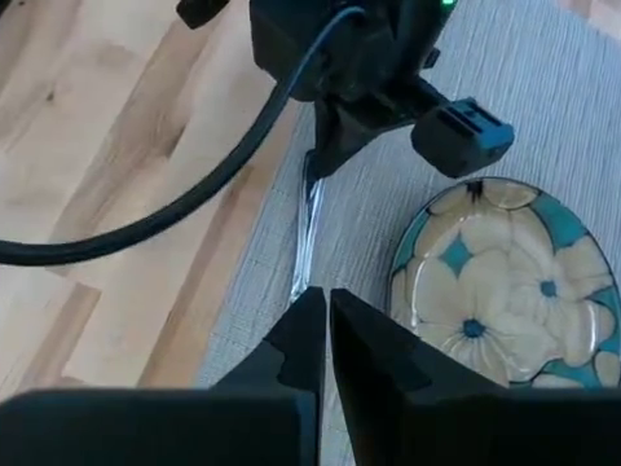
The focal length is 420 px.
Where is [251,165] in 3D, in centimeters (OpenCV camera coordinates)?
(-4.3, -5.0, 30.6)

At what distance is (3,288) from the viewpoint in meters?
0.241

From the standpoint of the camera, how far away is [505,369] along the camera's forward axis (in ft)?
1.062

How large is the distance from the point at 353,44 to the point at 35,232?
217mm

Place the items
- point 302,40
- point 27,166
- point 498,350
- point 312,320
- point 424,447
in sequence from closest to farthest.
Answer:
1. point 424,447
2. point 312,320
3. point 302,40
4. point 27,166
5. point 498,350

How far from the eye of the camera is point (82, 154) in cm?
27.0

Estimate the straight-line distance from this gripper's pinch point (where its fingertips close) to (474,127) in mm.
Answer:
149

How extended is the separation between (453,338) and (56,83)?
1.092 feet

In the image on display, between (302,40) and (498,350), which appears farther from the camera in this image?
(498,350)

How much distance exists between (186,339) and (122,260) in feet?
0.216

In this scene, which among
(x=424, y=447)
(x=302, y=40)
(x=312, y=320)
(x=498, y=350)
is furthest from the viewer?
(x=498, y=350)

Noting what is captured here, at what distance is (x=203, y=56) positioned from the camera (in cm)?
31.1

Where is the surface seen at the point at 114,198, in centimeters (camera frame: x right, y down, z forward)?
(-12.9, -2.3, 27.1)

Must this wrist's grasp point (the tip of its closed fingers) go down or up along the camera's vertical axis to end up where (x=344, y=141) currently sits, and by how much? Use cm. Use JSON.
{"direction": "up", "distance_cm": 7.8}

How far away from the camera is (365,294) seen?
312 millimetres

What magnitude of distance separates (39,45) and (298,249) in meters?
0.224

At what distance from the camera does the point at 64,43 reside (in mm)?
281

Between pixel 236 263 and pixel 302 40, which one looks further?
pixel 236 263

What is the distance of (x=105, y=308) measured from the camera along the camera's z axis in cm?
25.6

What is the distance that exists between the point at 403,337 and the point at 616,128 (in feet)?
1.552

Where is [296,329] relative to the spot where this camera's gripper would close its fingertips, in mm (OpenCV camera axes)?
(-8, -2, -32)

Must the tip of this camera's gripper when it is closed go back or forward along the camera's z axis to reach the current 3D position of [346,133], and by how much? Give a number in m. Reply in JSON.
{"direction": "forward", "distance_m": 0.154}

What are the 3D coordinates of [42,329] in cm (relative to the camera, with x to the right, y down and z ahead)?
(-16.1, 5.8, 24.3)

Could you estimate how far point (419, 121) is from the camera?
219 mm

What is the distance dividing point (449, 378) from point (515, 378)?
31.0cm

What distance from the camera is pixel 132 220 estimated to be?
0.271m
